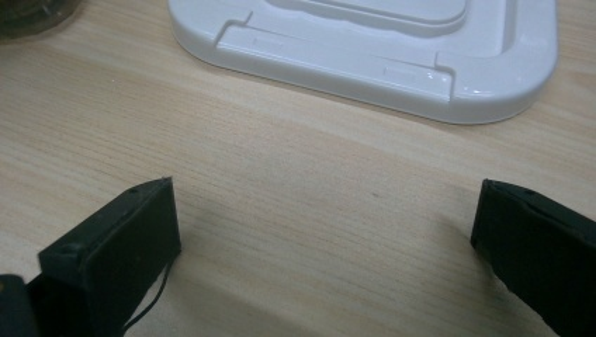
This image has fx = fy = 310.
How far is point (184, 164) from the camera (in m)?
0.109
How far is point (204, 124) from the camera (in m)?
0.117
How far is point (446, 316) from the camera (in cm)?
8.6
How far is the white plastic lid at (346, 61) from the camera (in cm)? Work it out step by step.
True size ≈ 13.9 cm
Endpoints: (205, 61), (555, 61)
Size in pixels = 555 - 205 = 350 px
Distance from the camera = focal length · true size / size in pixels = 310 · 13.9 / 350 = 12.3 cm
